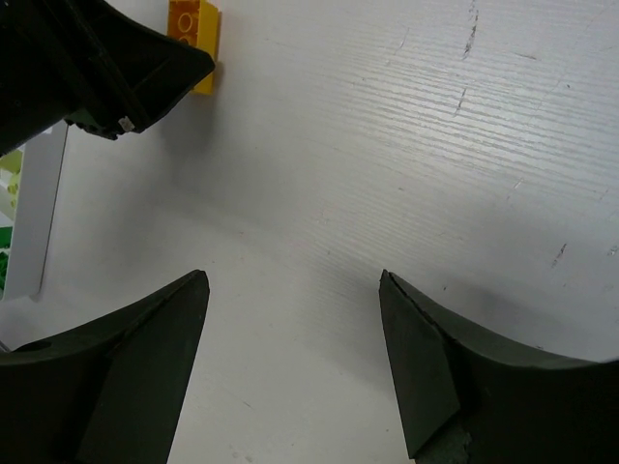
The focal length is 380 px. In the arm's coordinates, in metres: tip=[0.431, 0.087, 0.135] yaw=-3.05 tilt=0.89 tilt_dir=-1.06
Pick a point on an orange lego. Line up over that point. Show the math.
Orange lego: pixel (191, 18)
Spot straight below the gripper: (380, 247)
Error right in the image: about -0.137 m
Error up in the image: about 0.162 m
Image right, in the arm's axes = (cos(yaw), sin(yaw)) = (cos(-3.05), sin(-3.05)) = (-0.996, -0.091)
Image up, in the arm's axes = (-sin(yaw), cos(yaw)) = (0.091, -0.996)
Move = error right * image right + error up * image up = -0.137 * (-0.996, -0.091) + 0.162 * (0.091, -0.996) = (0.151, -0.149) m
New position = tip + move = (0.431, 0.087) + (0.151, -0.149) = (0.582, -0.062) m
Distance to move = sqrt(0.151^2 + (-0.149)^2) = 0.212 m
Already lined up (within 0.02 m)? 0.212 >= 0.02, so no
